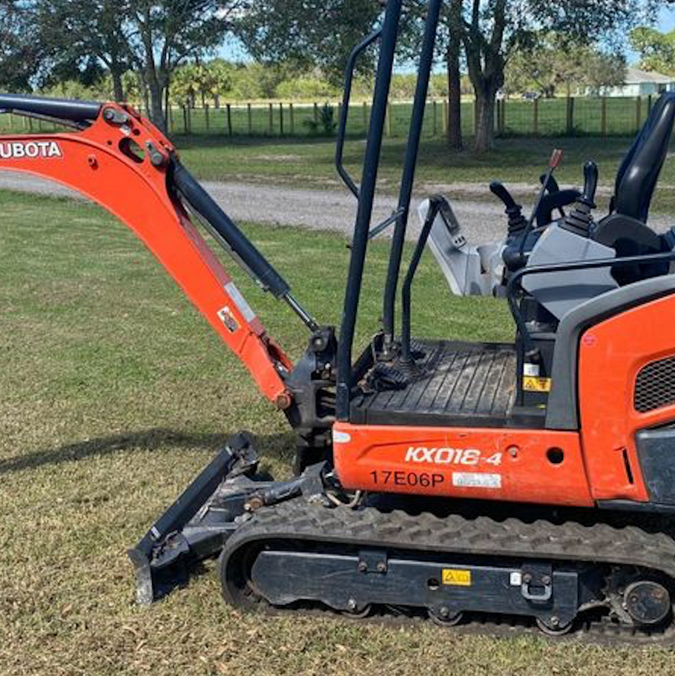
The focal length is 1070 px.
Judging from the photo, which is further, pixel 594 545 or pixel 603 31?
pixel 603 31

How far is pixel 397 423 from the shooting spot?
427 centimetres

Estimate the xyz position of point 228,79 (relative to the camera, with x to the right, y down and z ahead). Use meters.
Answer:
(-7.53, -17.79, 72.93)

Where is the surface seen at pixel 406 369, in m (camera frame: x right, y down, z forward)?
(0.31, 0.14, 4.82)

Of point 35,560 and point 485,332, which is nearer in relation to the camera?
point 35,560

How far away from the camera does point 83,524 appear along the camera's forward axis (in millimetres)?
5443

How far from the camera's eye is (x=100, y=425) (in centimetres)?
698

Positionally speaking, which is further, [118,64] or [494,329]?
[118,64]

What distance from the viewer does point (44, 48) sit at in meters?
39.2

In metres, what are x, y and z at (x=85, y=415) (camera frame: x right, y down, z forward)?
(-1.71, 0.52, 7.18)

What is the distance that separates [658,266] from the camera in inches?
167

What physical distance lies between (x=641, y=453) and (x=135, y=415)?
13.2ft

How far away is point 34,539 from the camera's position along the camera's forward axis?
17.2 feet

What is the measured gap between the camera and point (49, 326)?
31.8 ft

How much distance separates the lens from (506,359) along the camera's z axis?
5202 mm

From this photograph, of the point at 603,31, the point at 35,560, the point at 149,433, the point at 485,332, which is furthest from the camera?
the point at 603,31

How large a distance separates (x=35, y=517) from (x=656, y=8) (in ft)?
82.6

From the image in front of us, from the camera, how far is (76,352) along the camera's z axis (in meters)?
8.78

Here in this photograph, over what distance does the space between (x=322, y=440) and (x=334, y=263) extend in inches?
307

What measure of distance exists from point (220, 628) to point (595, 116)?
40122 millimetres

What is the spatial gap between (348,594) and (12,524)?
6.67ft

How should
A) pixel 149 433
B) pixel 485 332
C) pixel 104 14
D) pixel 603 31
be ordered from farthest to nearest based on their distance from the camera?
1. pixel 104 14
2. pixel 603 31
3. pixel 485 332
4. pixel 149 433

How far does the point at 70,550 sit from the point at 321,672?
1.66 meters
